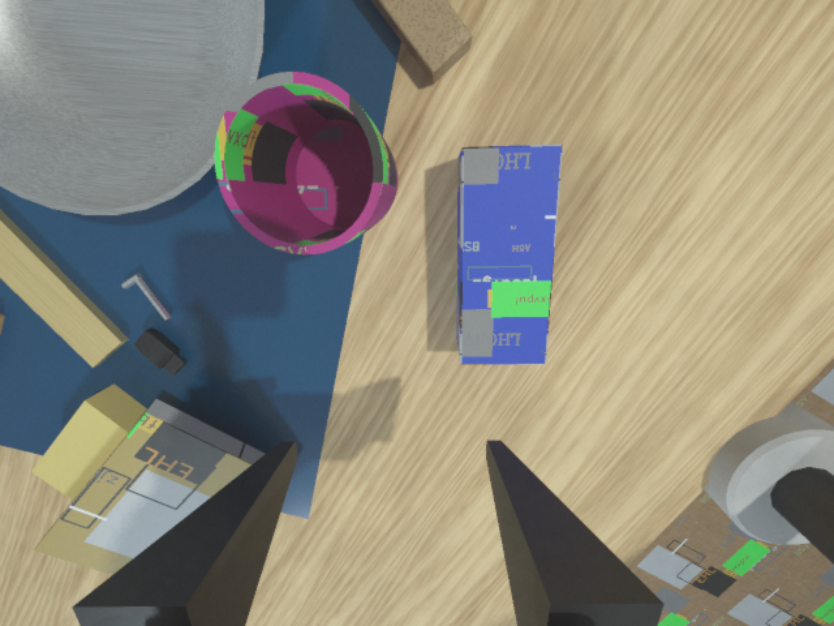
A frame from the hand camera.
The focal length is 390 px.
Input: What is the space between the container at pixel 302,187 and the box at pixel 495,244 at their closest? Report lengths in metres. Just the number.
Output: 0.033
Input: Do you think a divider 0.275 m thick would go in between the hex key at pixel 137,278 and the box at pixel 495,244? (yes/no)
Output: No
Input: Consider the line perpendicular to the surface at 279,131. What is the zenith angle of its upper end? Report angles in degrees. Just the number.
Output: 88
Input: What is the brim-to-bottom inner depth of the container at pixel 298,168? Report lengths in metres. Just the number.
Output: 0.073
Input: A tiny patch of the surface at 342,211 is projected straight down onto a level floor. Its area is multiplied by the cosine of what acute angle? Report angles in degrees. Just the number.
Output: 0
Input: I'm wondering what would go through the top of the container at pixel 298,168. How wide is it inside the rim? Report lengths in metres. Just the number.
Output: 0.060
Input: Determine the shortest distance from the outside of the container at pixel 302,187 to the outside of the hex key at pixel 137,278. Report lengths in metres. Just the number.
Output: 0.119
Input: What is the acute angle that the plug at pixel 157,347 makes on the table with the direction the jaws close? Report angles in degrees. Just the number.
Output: 46
